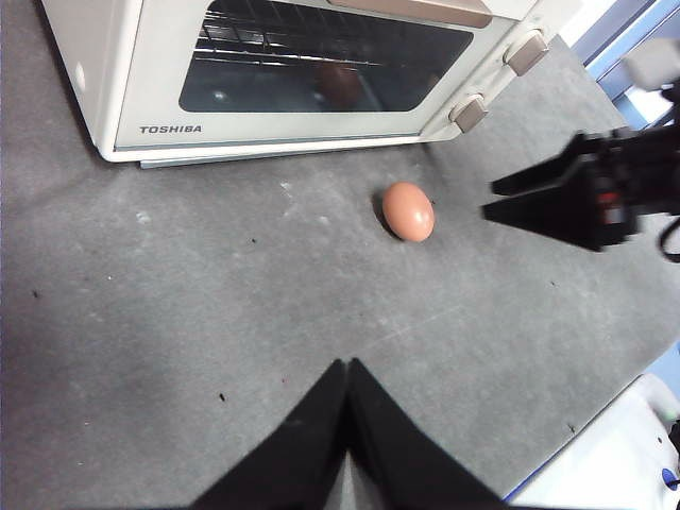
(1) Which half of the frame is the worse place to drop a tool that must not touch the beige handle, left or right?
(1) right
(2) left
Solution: (1)
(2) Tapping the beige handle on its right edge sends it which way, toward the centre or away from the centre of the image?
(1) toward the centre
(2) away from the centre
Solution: (1)
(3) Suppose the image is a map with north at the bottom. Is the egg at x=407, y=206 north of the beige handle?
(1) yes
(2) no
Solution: (1)
